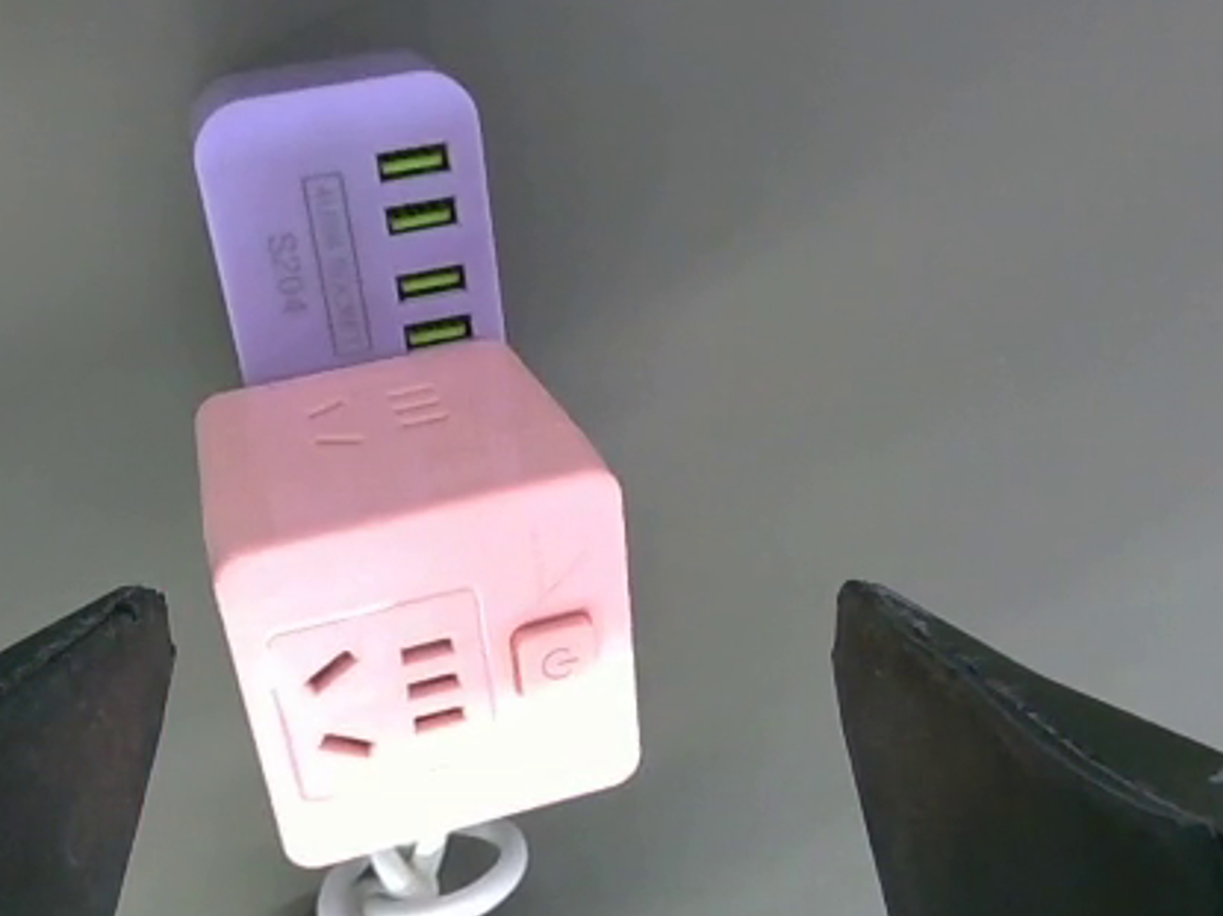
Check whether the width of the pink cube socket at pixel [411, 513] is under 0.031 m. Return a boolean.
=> False
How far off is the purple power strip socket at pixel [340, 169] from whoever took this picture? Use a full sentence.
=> The purple power strip socket at pixel [340, 169] sits 0.182 m from the camera.
